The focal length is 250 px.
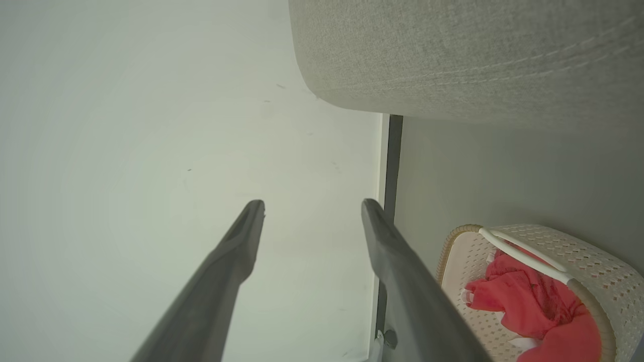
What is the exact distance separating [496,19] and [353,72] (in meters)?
0.16

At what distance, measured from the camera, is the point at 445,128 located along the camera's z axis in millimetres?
566

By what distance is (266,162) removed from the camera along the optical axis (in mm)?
656

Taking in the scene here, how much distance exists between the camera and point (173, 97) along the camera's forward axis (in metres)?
0.54

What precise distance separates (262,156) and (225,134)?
103 millimetres

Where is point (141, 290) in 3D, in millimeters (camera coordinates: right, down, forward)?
(-543, 275, 715)

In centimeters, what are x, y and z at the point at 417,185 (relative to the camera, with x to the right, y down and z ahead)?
(28.2, -4.2, 71.2)

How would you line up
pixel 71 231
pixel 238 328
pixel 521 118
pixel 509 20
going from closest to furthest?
1. pixel 509 20
2. pixel 521 118
3. pixel 71 231
4. pixel 238 328

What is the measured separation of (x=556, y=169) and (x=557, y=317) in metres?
0.22

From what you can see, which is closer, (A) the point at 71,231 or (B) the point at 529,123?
(B) the point at 529,123

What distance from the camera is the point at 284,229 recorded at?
2.481 ft

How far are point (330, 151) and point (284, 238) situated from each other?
1.009ft

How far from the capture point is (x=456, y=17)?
4.60 inches

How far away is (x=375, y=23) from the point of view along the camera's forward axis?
17.3cm

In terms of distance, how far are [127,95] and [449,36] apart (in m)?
0.64

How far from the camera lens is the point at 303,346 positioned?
1.01 metres

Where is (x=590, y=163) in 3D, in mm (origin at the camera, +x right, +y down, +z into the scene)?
(372, -50, 314)

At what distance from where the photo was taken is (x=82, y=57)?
18.31 inches

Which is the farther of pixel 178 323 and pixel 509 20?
pixel 509 20

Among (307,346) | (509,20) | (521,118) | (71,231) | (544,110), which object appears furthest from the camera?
(307,346)

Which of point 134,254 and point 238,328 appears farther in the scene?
point 238,328

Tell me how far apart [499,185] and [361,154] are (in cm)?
35.9

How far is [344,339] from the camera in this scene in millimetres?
1058
